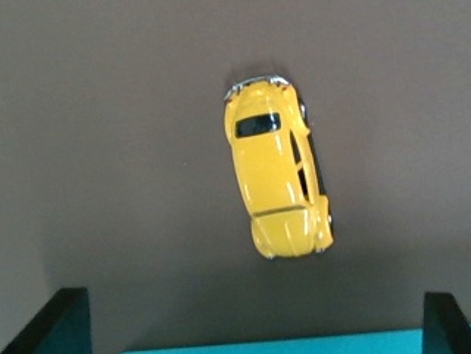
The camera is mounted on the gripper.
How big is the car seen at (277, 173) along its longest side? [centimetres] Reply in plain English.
Measured along its longest side, the car seen at (277, 173) is about 11cm.
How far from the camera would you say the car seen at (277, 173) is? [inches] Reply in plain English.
Along the camera's viewing axis, the car seen at (277, 173) is 12in out.
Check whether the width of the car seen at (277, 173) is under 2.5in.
Yep.
